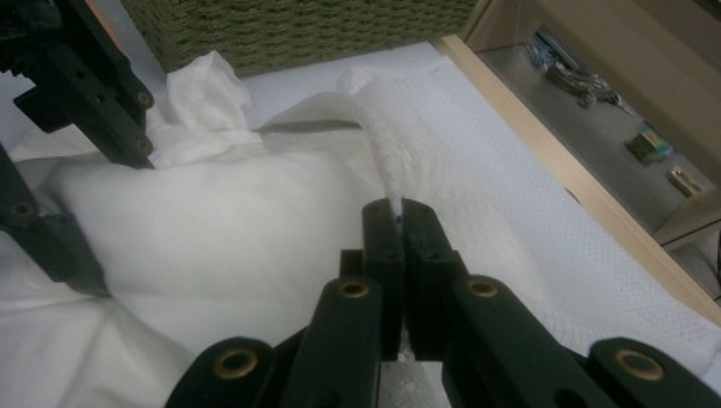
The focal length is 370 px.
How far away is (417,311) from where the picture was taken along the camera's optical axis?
0.259 ft

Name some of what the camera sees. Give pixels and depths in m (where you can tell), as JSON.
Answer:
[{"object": "basket", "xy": [298, 29], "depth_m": 0.332}, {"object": "cloth", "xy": [383, 145]}]

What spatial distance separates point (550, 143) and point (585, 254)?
163mm

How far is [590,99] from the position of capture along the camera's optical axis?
1964 millimetres

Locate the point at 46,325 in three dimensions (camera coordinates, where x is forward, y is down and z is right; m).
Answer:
(0.189, 0.063, -0.161)

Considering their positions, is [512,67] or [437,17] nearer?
[437,17]

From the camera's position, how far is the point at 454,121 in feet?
1.29

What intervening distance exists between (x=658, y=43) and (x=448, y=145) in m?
1.36

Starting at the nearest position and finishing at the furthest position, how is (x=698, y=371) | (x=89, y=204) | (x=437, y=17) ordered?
(x=89, y=204)
(x=698, y=371)
(x=437, y=17)

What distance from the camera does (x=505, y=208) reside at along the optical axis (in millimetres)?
352

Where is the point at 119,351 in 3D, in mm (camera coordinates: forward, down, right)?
(189, 76, -124)

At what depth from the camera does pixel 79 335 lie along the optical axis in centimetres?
18.9

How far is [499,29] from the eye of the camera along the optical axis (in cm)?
179.0

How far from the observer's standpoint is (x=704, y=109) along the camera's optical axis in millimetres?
1189

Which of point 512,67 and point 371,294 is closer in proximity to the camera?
point 371,294

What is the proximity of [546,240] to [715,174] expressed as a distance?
1.33 m

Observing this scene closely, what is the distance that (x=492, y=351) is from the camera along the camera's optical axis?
0.05 metres

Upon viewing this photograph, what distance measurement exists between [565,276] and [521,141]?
15.6 cm
